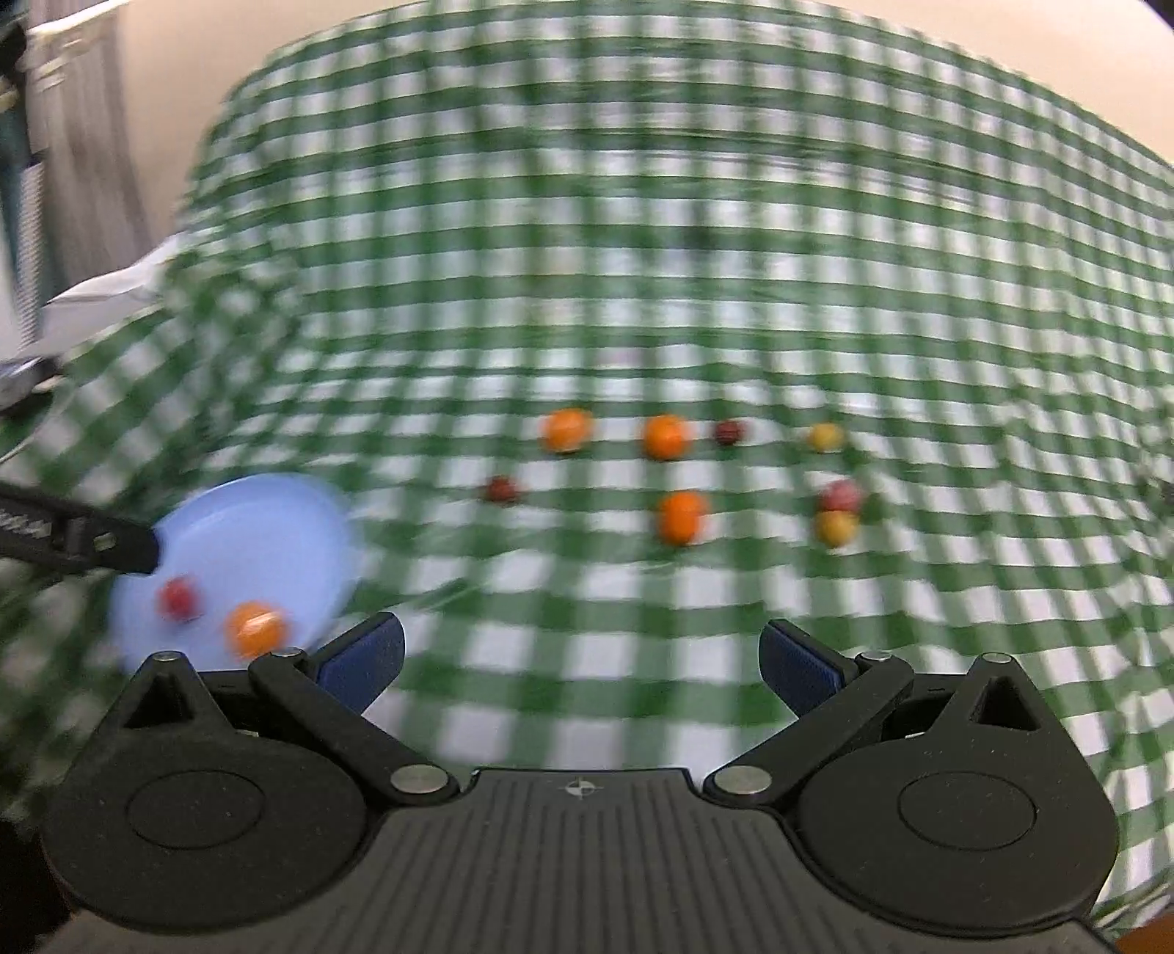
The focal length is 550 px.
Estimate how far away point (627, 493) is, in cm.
41.0
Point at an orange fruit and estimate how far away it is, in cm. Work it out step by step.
Position in the image: (682, 511)
Opposite edges: (682, 491), (682, 545)
Apparent span = 545 − 491 = 54 px
True span ≈ 3.7 cm
Depth = focal length × true span ÷ apparent span = 550 × 3.7 ÷ 54 = 37.7 cm
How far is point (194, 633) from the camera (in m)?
0.295
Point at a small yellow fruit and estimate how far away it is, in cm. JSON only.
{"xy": [837, 528], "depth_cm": 35.9}
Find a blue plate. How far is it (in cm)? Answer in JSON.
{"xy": [271, 538], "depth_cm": 36.1}
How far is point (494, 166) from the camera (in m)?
0.525
